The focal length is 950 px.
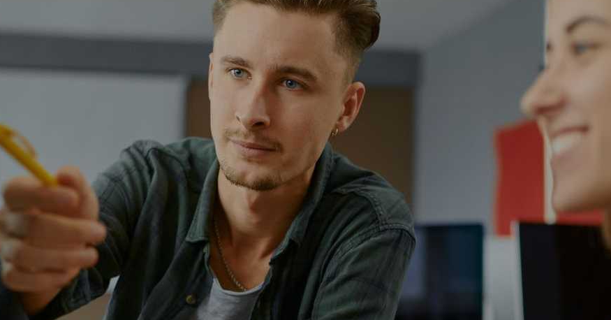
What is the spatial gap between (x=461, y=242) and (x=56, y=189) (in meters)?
2.39

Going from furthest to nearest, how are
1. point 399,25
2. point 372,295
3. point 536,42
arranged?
point 399,25
point 536,42
point 372,295

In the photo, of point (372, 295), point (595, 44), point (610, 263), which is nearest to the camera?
point (595, 44)

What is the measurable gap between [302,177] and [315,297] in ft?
0.67

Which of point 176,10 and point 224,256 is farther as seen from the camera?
point 176,10

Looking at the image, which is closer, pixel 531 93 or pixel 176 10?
pixel 531 93

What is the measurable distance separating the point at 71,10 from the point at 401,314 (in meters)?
4.34

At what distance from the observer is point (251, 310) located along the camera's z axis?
1.43 meters

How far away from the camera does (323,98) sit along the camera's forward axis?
1431 mm

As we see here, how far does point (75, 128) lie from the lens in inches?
285

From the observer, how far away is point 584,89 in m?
0.73

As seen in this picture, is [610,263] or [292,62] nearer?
[292,62]

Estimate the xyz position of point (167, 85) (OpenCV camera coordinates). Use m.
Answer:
(-1.09, -0.58, 7.47)

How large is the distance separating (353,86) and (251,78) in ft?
0.79

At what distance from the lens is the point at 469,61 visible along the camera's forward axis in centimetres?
686

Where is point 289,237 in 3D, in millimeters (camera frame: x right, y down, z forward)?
(-25, 117, 1427)

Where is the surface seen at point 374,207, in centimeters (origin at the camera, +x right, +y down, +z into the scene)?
(10, 7, 145)

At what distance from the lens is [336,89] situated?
4.80 feet

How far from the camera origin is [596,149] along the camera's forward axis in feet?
2.39

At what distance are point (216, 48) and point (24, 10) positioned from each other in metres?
5.59

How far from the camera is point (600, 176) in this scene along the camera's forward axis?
72 cm

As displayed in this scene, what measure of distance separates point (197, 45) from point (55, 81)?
115 centimetres

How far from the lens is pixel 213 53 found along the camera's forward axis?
4.91ft
